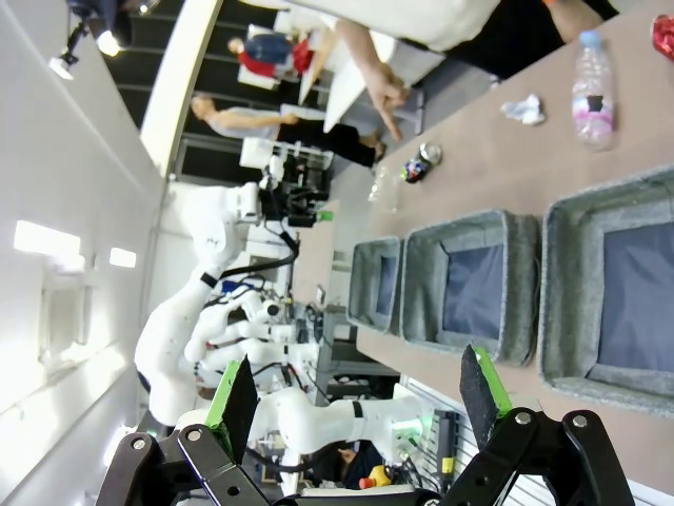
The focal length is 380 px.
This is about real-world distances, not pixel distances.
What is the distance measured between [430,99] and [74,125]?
2725 mm

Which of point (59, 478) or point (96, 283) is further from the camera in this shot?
point (96, 283)

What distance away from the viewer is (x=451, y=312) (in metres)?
0.717

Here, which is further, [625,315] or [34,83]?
[34,83]

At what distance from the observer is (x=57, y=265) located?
7.631ft

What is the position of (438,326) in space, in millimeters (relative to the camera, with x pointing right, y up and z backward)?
(202, -130, -738)

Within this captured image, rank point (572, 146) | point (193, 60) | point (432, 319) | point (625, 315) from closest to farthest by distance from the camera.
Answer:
point (625, 315)
point (572, 146)
point (432, 319)
point (193, 60)

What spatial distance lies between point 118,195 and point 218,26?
3.362 metres

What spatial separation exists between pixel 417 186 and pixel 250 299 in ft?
4.929

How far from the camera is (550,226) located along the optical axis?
0.406m

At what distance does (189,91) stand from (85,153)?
308.2 cm

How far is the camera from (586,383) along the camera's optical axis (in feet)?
1.194

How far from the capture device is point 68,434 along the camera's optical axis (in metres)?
2.450

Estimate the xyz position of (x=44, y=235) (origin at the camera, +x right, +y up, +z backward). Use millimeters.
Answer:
(-1972, 166, -2089)

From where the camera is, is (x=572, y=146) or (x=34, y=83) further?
(x=34, y=83)

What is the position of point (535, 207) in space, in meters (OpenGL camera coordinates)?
(0.307, 0.081, -0.537)

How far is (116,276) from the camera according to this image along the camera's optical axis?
374.2cm

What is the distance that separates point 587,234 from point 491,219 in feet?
0.555

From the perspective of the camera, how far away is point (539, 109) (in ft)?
1.754

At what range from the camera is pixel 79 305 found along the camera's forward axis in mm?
2783

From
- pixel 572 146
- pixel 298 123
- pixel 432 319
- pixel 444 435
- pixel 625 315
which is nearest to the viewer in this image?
pixel 625 315

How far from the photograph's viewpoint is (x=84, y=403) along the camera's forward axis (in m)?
2.821

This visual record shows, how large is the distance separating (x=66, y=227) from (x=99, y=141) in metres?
0.834
